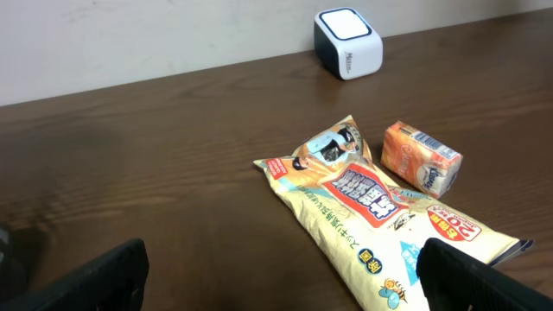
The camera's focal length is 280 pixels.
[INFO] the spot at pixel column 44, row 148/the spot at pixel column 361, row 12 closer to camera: The spot at pixel column 44, row 148.
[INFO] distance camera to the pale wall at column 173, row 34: 20.7 in.
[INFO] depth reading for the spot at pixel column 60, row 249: 10.9 in.
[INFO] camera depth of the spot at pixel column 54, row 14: 18.3 in.
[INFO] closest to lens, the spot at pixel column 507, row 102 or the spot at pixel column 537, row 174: The spot at pixel column 537, row 174.
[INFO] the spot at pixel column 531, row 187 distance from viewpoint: 11.4 in.
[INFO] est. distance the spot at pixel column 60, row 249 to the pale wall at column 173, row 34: 16.1 in.
